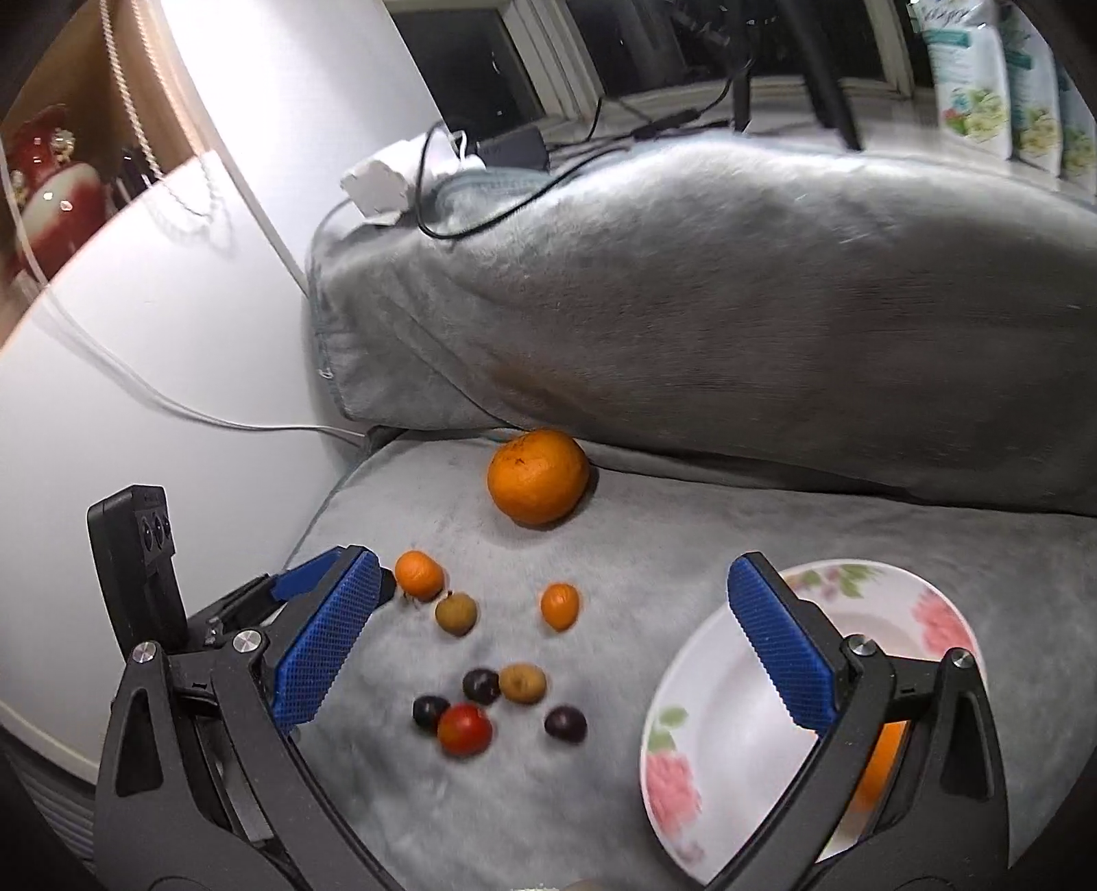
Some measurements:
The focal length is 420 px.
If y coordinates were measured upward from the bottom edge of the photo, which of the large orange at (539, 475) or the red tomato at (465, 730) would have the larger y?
the large orange
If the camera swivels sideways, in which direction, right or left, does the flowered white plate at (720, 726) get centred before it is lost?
right
